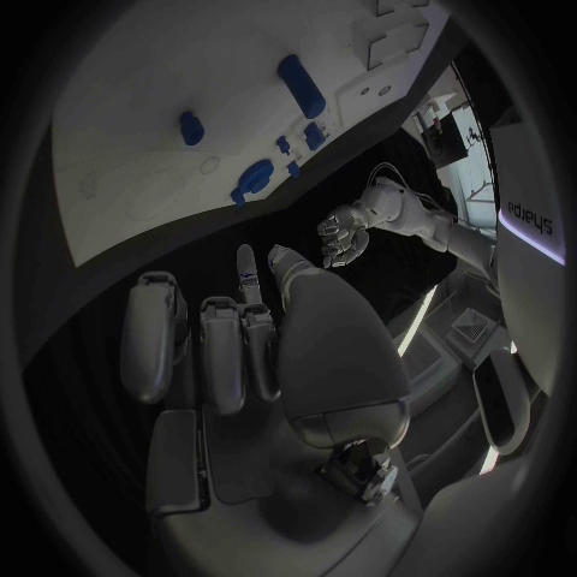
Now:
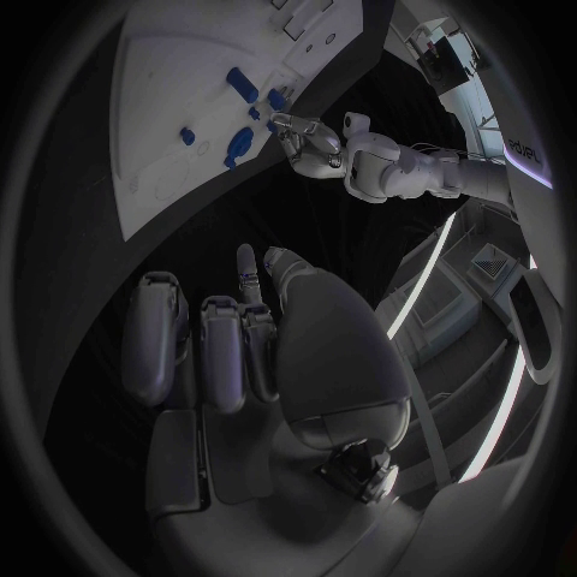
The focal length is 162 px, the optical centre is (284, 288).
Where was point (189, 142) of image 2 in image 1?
[191, 139]
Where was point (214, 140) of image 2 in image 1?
[226, 158]
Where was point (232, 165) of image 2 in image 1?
[240, 200]
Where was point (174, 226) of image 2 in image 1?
[153, 256]
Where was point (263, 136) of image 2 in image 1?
[280, 177]
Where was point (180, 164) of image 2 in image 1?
[172, 176]
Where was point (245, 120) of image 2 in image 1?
[270, 150]
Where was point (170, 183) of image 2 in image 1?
[151, 200]
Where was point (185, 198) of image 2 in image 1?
[172, 227]
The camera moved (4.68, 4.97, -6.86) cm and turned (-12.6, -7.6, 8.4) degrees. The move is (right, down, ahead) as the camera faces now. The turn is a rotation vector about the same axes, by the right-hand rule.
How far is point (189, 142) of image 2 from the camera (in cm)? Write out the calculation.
In image 1: (191, 139)
Lens distortion: too large to triangulate
Depth by eye ≈ 12.9 cm
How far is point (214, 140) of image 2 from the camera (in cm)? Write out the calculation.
In image 1: (226, 158)
Lens distortion: too large to triangulate
Depth by eye ≈ 20.3 cm
